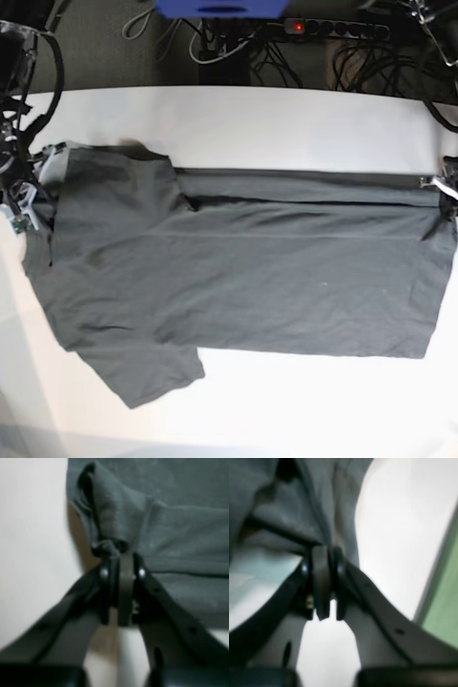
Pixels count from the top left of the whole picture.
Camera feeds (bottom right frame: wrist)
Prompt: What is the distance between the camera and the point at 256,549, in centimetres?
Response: 13.5

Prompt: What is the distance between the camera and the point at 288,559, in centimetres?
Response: 15.0

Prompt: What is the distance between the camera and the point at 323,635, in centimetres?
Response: 18.1

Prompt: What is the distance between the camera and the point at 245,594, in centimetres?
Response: 14.0

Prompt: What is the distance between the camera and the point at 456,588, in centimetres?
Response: 26.5

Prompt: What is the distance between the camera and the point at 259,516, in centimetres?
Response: 11.6

